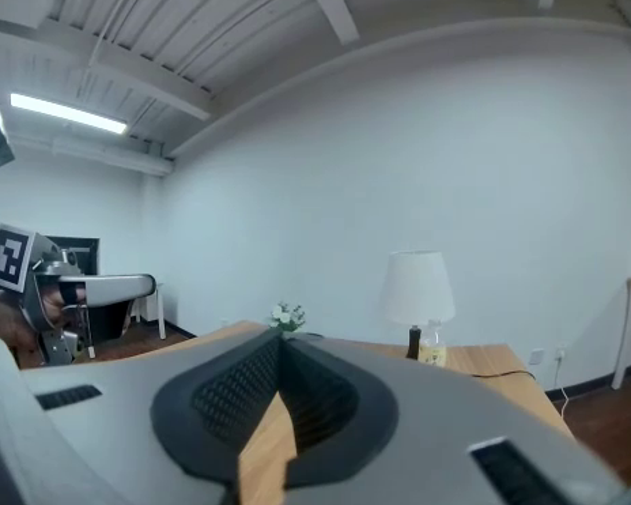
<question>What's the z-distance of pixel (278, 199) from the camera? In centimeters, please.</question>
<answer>approximately 146.3 centimeters</answer>
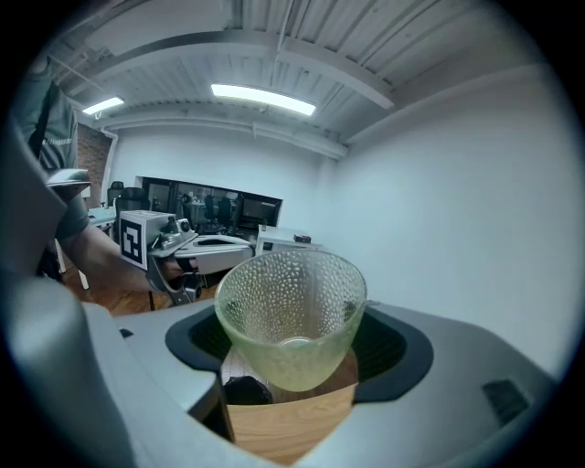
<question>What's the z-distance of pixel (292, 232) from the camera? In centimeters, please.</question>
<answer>approximately 242.3 centimeters</answer>
